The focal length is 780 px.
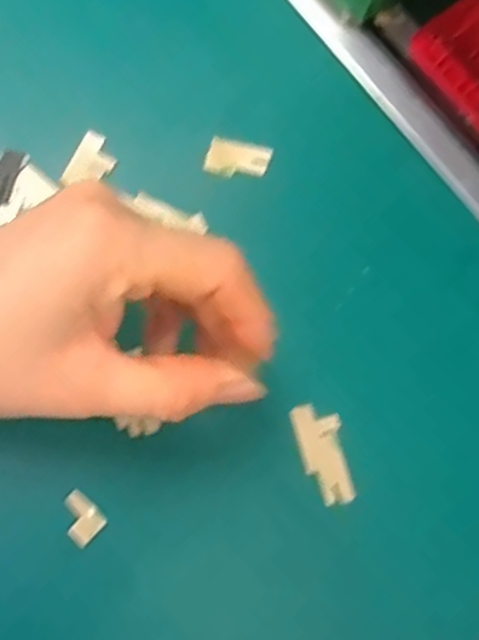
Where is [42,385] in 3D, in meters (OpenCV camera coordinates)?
(-0.056, 0.018, 0.222)

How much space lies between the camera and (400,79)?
1.189 feet

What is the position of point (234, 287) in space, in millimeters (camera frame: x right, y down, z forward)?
(-2, -10, 229)

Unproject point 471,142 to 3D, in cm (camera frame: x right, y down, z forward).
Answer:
(10.7, -8.3, 36.2)

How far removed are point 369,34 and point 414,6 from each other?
24mm

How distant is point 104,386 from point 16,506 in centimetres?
17.7

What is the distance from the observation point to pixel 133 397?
22.7 cm

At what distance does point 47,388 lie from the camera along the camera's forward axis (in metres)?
0.222

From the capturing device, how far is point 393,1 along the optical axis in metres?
0.355

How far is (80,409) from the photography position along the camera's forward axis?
0.226 m

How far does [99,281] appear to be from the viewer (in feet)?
0.698

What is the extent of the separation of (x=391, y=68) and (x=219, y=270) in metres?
0.190

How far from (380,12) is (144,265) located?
0.713ft

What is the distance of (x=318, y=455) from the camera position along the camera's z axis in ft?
1.079

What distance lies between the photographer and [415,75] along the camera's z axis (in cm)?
36.2

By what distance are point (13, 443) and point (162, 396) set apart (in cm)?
16.7

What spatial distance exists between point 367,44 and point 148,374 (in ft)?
0.709

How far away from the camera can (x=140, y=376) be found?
0.227 m
